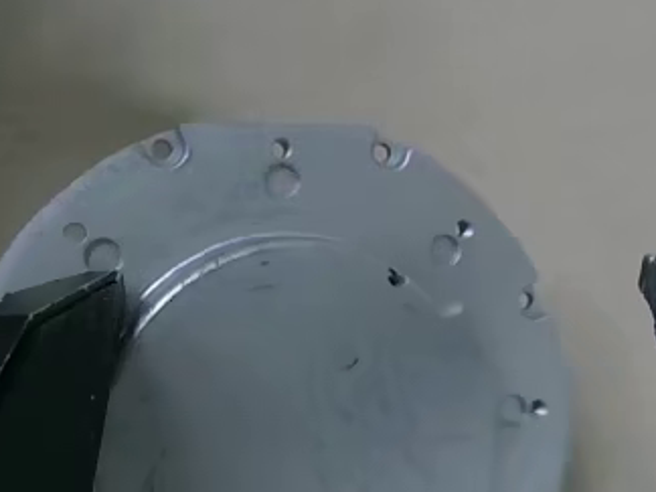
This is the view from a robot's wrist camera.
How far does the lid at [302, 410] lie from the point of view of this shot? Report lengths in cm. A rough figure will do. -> 10
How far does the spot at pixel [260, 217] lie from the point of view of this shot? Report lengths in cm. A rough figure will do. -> 10
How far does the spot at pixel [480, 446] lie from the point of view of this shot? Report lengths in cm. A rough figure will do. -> 10
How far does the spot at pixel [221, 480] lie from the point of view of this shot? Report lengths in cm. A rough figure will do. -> 10
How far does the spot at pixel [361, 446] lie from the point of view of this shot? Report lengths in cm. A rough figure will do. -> 10
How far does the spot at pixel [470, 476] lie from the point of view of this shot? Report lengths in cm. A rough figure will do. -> 10
